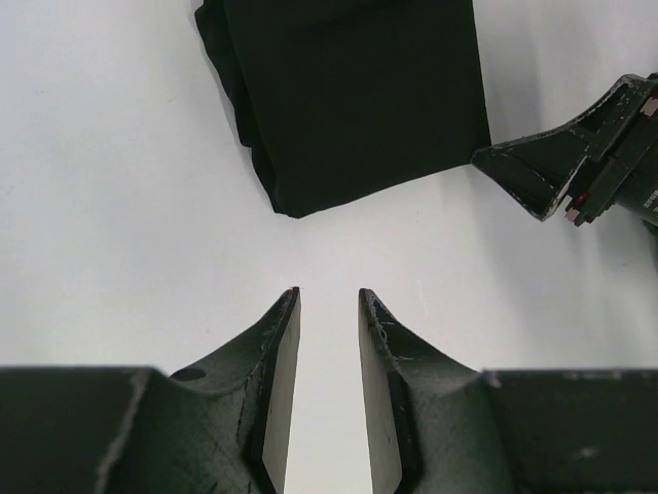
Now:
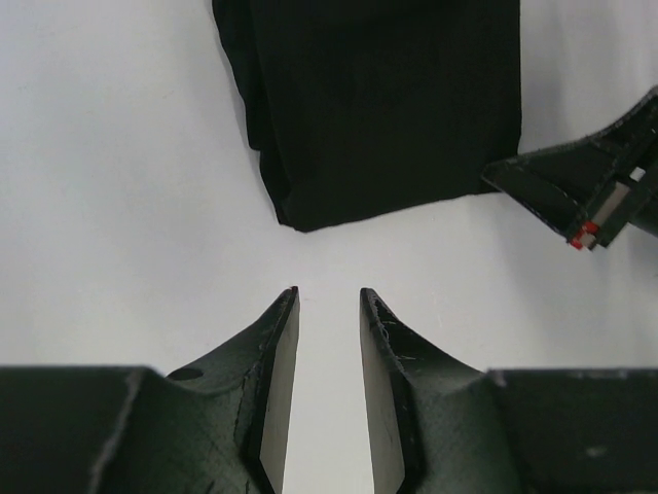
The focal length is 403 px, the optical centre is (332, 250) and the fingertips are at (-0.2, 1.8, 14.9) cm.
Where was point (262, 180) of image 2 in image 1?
[256, 174]
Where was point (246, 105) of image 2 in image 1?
[234, 106]
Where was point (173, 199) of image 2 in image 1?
[171, 193]
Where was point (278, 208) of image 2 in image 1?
[271, 198]
